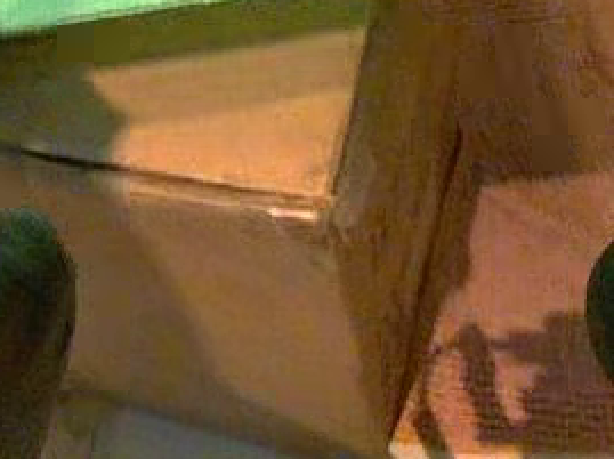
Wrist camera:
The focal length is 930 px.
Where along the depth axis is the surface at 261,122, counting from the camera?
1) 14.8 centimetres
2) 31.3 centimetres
2) 31.3 centimetres
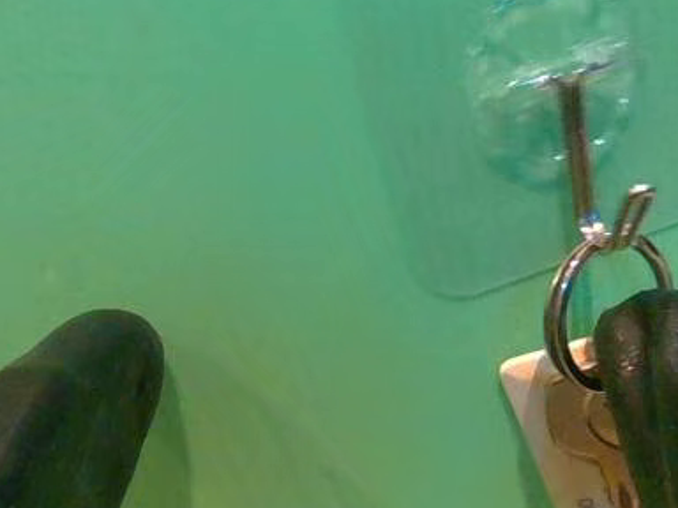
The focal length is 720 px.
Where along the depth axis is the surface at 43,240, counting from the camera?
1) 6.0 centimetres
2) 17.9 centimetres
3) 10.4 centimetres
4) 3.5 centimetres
3) 10.4 centimetres
